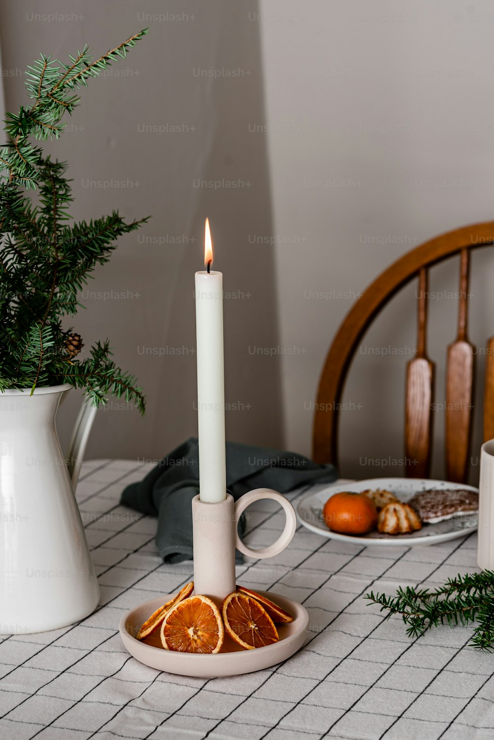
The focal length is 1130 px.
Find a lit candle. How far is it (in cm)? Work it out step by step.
Pixel: (211, 378)
Opposite edges: (206, 218), (213, 502)
Apparent size = sqrt((213 - 206)^2 + (502 - 218)^2) = 284 px
Real size ≈ 22.0 cm
Depth = focal length * real size / apparent size = 1130 * 22.0 / 284 = 87.5 cm
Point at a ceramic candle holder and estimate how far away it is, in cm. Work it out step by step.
Pixel: (217, 588)
Opposite edges: (190, 675), (262, 488)
Apparent size = sqrt((262 - 190)^2 + (675 - 488)^2) = 200 px
Real size ≈ 15.8 cm
Depth = focal length * real size / apparent size = 1130 * 15.8 / 200 = 89.3 cm
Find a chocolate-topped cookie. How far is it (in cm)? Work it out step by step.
Pixel: (443, 504)
Opposite edges: (410, 505), (477, 500)
Apparent size = sqrt((477 - 410)^2 + (505 - 500)^2) = 67 px
Real size ≈ 7.0 cm
Depth = focal length * real size / apparent size = 1130 * 7.0 / 67 = 118.1 cm
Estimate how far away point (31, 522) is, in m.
0.949
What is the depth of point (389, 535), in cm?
113.8
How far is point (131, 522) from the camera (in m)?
1.215
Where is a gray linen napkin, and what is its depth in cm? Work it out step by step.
Pixel: (184, 486)
Opposite edges: (125, 505), (332, 465)
Apparent size = sqrt((332 - 125)^2 + (505 - 465)^2) = 211 px
Real size ≈ 23.4 cm
Depth = focal length * real size / apparent size = 1130 * 23.4 / 211 = 125.3 cm
